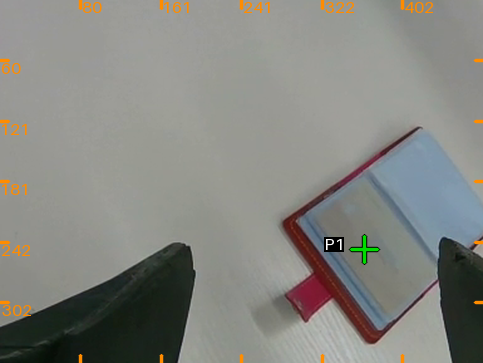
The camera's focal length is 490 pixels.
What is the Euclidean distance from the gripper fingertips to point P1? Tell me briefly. The Euclidean distance from the gripper fingertips to point P1 is 0.202 m.
